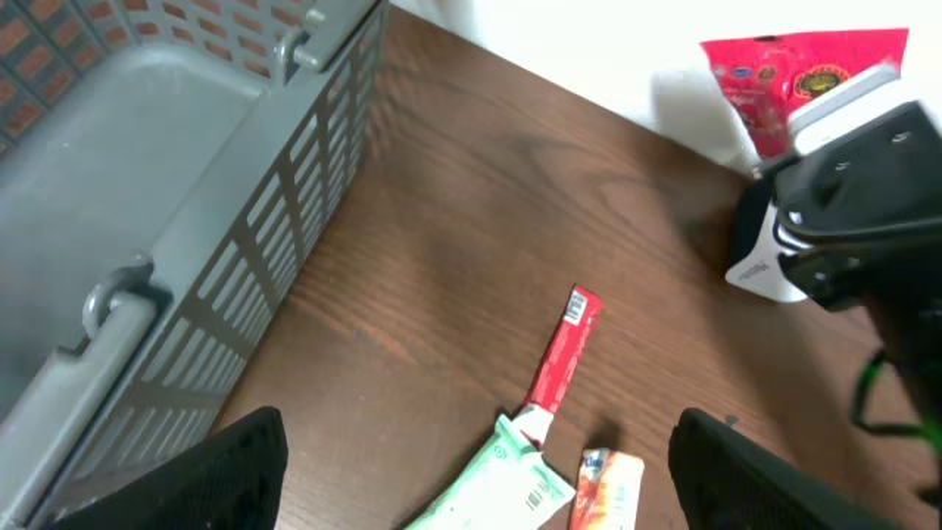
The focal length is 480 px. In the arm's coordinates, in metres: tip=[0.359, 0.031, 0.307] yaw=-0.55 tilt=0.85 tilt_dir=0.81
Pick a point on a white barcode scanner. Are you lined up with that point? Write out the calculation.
White barcode scanner: at (875, 93)
Going straight down, the gripper lands at: (381, 445)
Gap right in the picture ≈ 0.172 m
Gap up in the picture ≈ 0.135 m
Picture right, in the arm's axes = (cos(yaw), sin(yaw)) = (cos(-0.55), sin(-0.55)) = (0.853, -0.523)
Picture up, in the arm's axes = (-sin(yaw), cos(yaw)) = (0.523, 0.853)
Move = gap right × picture right + gap up × picture up = 0.172 × (0.853, -0.523) + 0.135 × (0.523, 0.853) = (0.217, 0.025) m
New position = tip + move = (0.359, 0.031) + (0.217, 0.025) = (0.576, 0.056) m
Distance to move = √(0.217² + 0.025²) = 0.218 m
Lined up (within 0.02 m)? 0.218 ≥ 0.02, so no
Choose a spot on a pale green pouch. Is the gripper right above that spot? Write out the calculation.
Pale green pouch: at (508, 492)
Going straight down, the gripper lands at: (381, 445)
Gap right in the picture ≈ 0.098 m
Gap up in the picture ≈ -0.034 m
Picture right, in the arm's axes = (cos(yaw), sin(yaw)) = (cos(-0.55), sin(-0.55)) = (0.853, -0.523)
Picture up, in the arm's axes = (-sin(yaw), cos(yaw)) = (0.523, 0.853)
Move = gap right × picture right + gap up × picture up = 0.098 × (0.853, -0.523) + (-0.034) × (0.523, 0.853) = (0.066, -0.080) m
New position = tip + move = (0.359, 0.031) + (0.066, -0.080) = (0.425, -0.049) m
Distance to move = √(0.066² + (-0.080)²) = 0.104 m
Lined up (within 0.02 m)? 0.104 ≥ 0.02, so no
